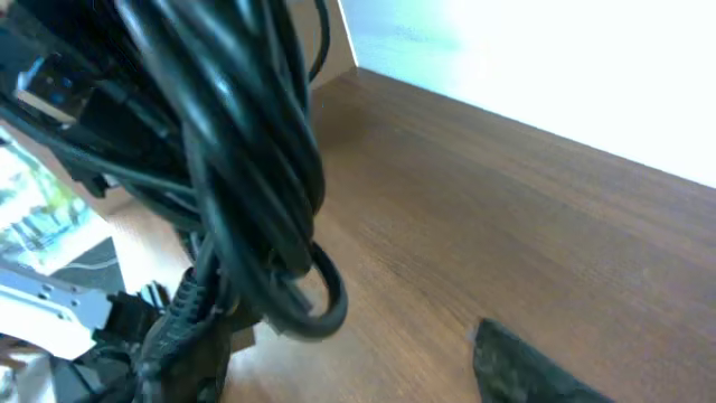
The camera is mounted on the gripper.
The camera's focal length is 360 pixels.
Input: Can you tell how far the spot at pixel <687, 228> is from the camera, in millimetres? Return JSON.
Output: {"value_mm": 496}
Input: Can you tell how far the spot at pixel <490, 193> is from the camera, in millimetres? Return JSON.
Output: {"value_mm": 631}
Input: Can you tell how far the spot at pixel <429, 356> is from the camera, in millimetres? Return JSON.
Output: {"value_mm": 463}
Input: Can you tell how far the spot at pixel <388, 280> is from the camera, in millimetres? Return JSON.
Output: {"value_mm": 559}
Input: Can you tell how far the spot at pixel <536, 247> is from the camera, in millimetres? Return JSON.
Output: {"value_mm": 533}
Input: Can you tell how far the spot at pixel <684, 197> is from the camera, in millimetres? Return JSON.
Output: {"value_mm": 530}
